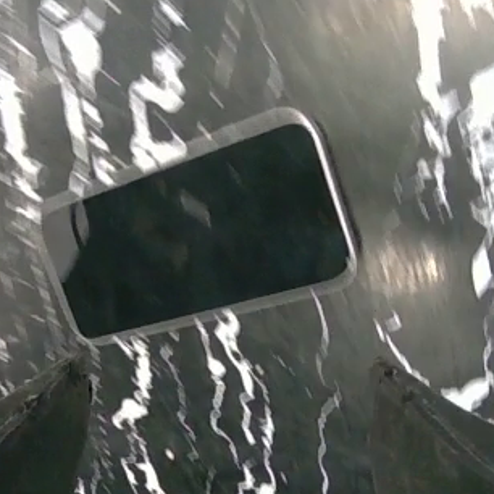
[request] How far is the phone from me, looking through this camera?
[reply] 26.6 cm
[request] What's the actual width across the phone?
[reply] 6.7 cm
